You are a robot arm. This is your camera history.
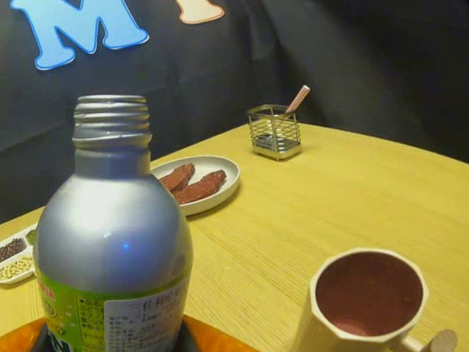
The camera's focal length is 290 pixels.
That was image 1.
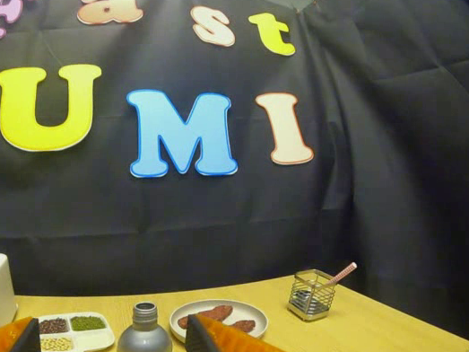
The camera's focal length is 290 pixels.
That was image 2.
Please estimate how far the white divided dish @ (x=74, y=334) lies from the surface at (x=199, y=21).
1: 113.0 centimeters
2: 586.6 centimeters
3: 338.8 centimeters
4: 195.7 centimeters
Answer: 1: 113.0 centimeters
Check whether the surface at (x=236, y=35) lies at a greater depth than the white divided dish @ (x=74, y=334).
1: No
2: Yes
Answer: 2: Yes
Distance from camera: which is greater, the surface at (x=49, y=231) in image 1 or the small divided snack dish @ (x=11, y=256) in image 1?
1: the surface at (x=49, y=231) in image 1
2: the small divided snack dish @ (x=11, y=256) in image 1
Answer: 2: the small divided snack dish @ (x=11, y=256) in image 1
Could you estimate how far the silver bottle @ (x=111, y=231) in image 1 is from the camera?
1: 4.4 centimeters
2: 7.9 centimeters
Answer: 2: 7.9 centimeters
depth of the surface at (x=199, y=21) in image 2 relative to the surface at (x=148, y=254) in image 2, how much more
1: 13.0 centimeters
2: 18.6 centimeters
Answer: 2: 18.6 centimeters
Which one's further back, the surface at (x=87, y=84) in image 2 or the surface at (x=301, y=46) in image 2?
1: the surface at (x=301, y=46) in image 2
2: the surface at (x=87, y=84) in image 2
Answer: 1: the surface at (x=301, y=46) in image 2
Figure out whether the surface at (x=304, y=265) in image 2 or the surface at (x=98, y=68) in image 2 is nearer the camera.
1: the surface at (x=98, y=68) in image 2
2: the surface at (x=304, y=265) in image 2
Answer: 1: the surface at (x=98, y=68) in image 2
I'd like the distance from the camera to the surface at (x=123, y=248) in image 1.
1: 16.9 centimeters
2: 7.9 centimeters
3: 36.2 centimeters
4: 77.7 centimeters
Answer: 2: 7.9 centimeters
